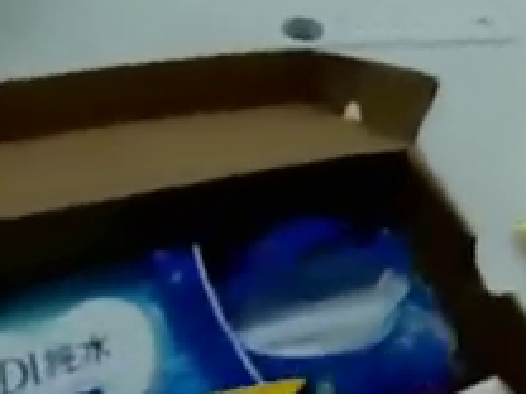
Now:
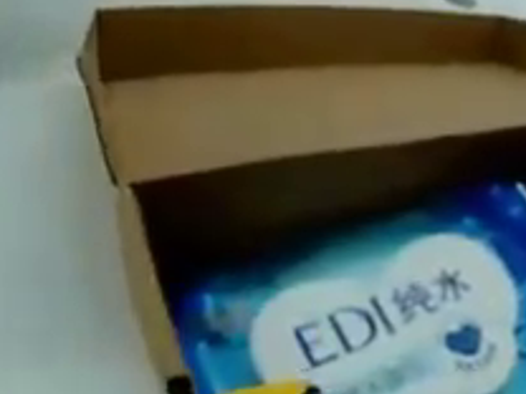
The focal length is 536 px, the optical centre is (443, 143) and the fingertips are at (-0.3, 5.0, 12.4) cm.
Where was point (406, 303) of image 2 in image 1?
[54, 361]
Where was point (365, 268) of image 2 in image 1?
[38, 325]
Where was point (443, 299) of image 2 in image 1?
[85, 361]
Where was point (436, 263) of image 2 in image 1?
[89, 327]
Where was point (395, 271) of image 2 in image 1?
[57, 330]
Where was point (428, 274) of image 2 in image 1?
[80, 336]
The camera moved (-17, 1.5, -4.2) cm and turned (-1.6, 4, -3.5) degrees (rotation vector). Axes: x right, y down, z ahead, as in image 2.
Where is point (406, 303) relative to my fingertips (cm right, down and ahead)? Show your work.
Same point in image 1: (54, 361)
Lens distortion: too large to triangulate
Depth by eye ~ 20.4 cm
Right of the camera ~ -1.5 cm
Down from the camera ~ 6.3 cm
From the fingertips = (right, down, depth) - fingertips = (-1.5, 6.3, 20.4) - (-0.3, 5.0, 12.4) = (-1.2, 1.3, 8.0) cm
If I closed now, would that point be between the fingertips? no
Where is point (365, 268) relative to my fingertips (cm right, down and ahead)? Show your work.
Same point in image 1: (38, 325)
Lens distortion: too large to triangulate
Depth by eye ~ 20.9 cm
Right of the camera = (x - centre x) * depth / focal length = (365 - 443) * 20.9 / 536 = -3.0 cm
Down from the camera = (y - centre y) * depth / focal length = (268 - 143) * 20.9 / 536 = 4.9 cm
From the fingertips = (right, down, depth) - fingertips = (-3.0, 4.9, 20.9) - (-0.3, 5.0, 12.4) = (-2.7, -0.1, 8.5) cm
If I closed now, would that point be between the fingertips? no
